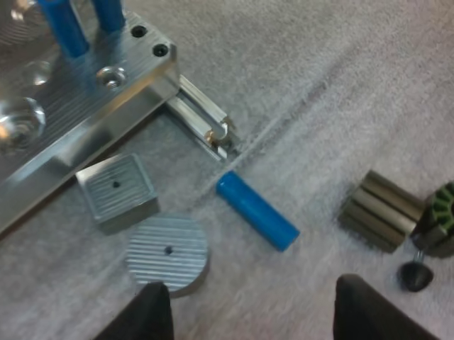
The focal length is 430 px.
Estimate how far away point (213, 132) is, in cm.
30.6
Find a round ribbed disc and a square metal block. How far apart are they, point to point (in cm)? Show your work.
Round ribbed disc: at (167, 251), depth ≈ 26.1 cm
Square metal block: at (120, 195), depth ≈ 27.4 cm
Difference across the image ≈ 4.6 cm
Depth difference = 27.4 - 26.1 = 1.3 cm
Total distance = sqrt(difference across the image^2 + depth difference^2) = sqrt(4.6^2 + 1.3^2) = 4.8 cm
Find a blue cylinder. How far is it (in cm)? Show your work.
Location: (267, 221)
Opposite edges: (220, 178), (291, 243)
Span in the image = sqrt((291 - 220)^2 + (243 - 178)^2) = 96 px
True span ≈ 6.5 cm
Distance from the camera = focal length * true span / span in the image = 430 * 6.5 / 96 = 29.1 cm
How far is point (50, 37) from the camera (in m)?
0.289
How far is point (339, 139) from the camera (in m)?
0.326
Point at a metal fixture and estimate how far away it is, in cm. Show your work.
Location: (380, 210)
Opposite edges: (353, 194), (411, 232)
Span in the image = sqrt((411 - 353)^2 + (232 - 194)^2) = 69 px
True span ≈ 4.1 cm
Distance from the camera = focal length * true span / span in the image = 430 * 4.1 / 69 = 25.6 cm
